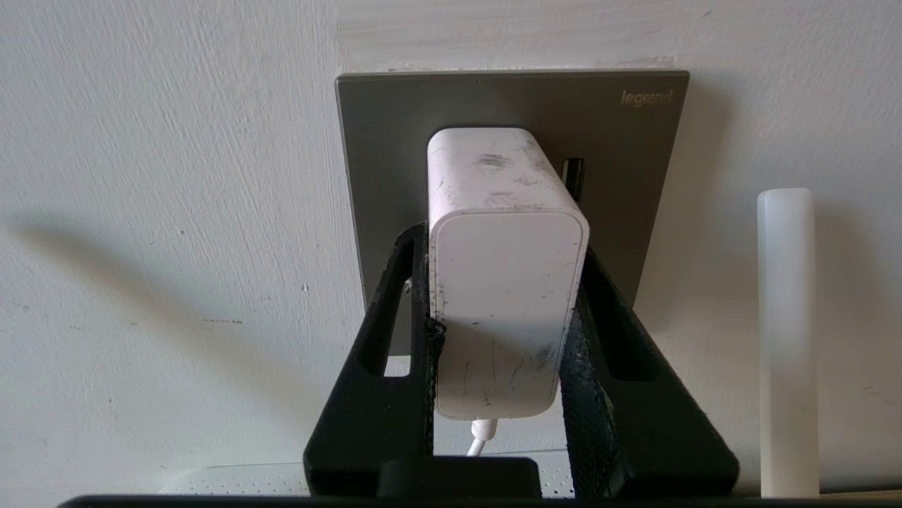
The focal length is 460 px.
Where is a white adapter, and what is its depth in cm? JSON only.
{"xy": [509, 226], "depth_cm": 8.8}
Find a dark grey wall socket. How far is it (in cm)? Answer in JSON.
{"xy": [600, 115], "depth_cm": 11.8}
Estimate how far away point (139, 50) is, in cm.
11.6
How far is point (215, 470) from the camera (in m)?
0.198
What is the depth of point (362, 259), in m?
0.138
